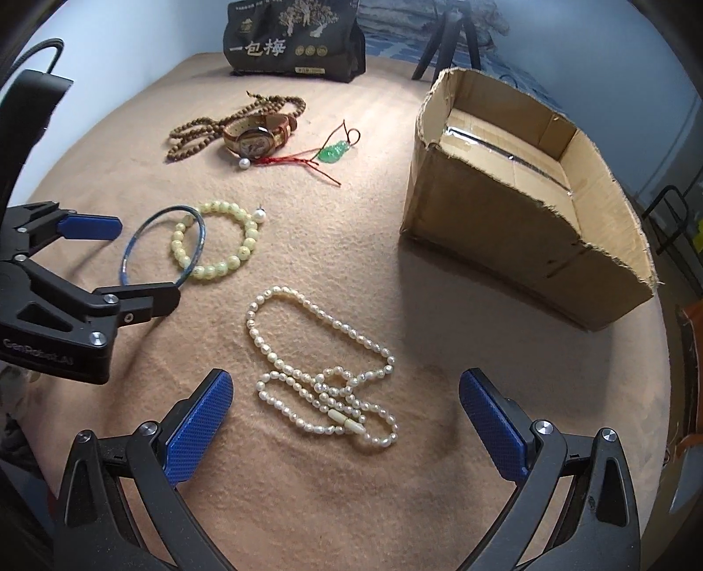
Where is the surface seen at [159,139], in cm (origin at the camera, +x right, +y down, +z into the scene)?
(-21.3, -17.5, 21.7)

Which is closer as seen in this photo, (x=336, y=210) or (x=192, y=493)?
(x=192, y=493)

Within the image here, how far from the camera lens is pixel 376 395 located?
0.114m

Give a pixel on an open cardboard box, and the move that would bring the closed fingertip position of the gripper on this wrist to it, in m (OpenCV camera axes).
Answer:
(491,229), offset (0.066, -0.065, -0.020)

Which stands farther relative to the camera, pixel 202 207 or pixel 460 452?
pixel 202 207

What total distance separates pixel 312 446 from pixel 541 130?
0.382 meters

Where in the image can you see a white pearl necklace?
(281, 364)

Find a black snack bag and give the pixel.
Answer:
(289, 39)

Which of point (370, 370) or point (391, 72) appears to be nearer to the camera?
point (370, 370)

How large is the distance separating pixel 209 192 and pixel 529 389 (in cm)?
24.2

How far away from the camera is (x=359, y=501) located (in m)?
0.092

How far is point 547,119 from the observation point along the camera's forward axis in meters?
0.204

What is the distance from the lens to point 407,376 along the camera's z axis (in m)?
0.119

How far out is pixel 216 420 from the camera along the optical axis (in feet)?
0.294

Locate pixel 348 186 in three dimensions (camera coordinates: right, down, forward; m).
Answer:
(0.002, -0.072, 0.175)

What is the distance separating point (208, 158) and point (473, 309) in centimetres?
23.2

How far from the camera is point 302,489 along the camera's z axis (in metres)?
0.093

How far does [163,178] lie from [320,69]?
10.36 inches

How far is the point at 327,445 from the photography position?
103mm

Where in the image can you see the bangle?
(128, 245)

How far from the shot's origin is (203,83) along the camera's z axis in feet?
1.008
